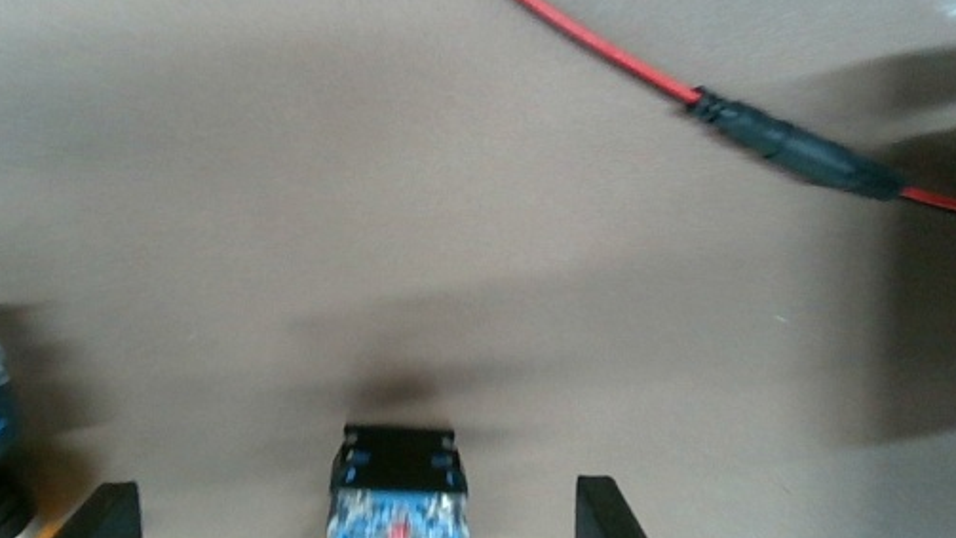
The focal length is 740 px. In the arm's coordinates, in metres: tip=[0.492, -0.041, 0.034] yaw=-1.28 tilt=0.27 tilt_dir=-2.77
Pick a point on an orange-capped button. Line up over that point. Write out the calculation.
Orange-capped button: pixel (392, 523)
Going straight down, the gripper lands at: (367, 382)
Gap right in the image ≈ 0.005 m
Gap up in the image ≈ -0.025 m
Image right, in the arm's axes = (cos(yaw), sin(yaw)) = (cos(-1.28), sin(-1.28)) = (0.287, -0.958)
Image up, in the arm's axes = (-sin(yaw), cos(yaw)) = (0.958, 0.287)
Move = gap right × image right + gap up × image up = 0.005 × (0.287, -0.958) + (-0.025) × (0.958, 0.287) = (-0.023, -0.012) m
Goal = tip + move = (0.492, -0.041) + (-0.023, -0.012) = (0.469, -0.053) m
Distance to move = √((-0.023)² + (-0.012)²) = 0.026 m
Lined up before the move (within 0.02 m)? 0.026 ≥ 0.02, so no
